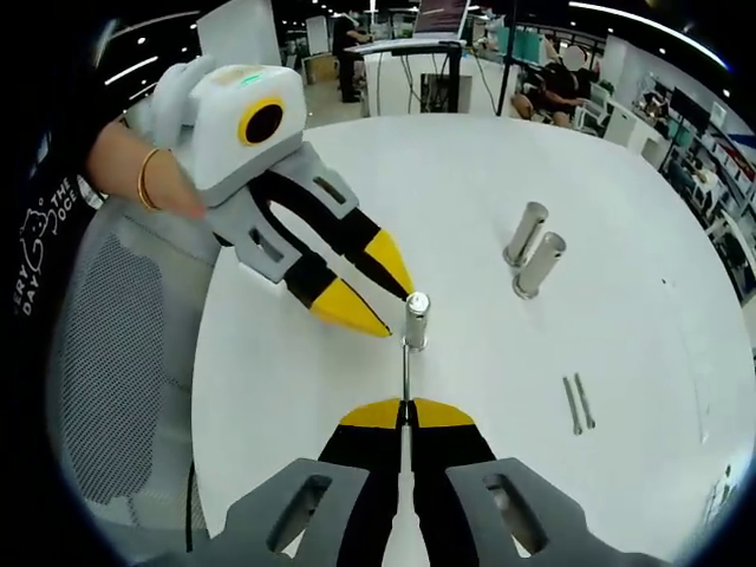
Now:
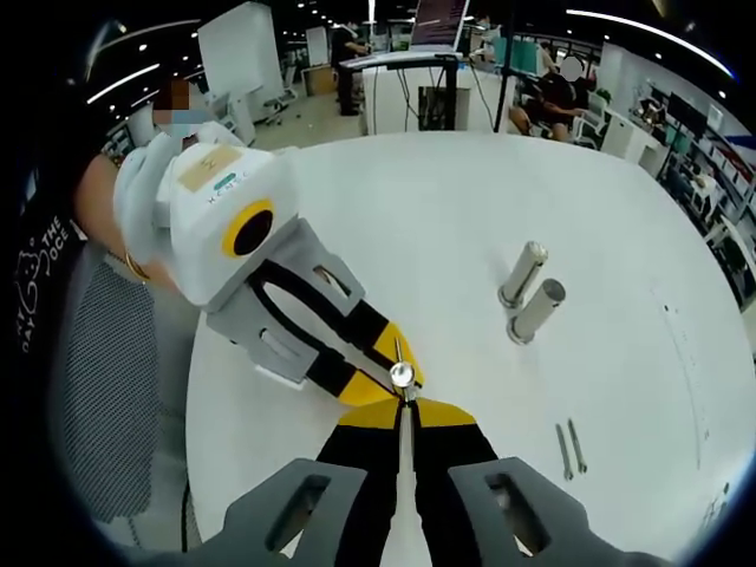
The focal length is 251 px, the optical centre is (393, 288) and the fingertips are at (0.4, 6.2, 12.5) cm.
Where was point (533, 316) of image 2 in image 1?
[537, 270]
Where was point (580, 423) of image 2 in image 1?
[586, 380]
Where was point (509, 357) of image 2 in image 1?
[514, 309]
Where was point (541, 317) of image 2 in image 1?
[544, 270]
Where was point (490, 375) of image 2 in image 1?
[497, 326]
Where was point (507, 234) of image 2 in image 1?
[509, 202]
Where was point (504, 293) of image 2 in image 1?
[509, 253]
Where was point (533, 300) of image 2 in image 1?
[536, 254]
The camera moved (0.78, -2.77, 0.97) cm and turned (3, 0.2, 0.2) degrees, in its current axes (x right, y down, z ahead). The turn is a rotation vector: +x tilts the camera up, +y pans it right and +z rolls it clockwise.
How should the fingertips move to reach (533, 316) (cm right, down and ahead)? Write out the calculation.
Match in image 1: (537, 270)
Lens distortion: too large to triangulate
Depth ≈ 16.2 cm
Right of the camera ≈ 10.2 cm
Down from the camera ≈ 2.0 cm
From the fingertips = (right, down, depth) - fingertips = (10.2, 2.0, 16.2) - (0.4, 6.2, 12.5) = (9.8, -4.2, 3.7) cm
Between the fingers? no
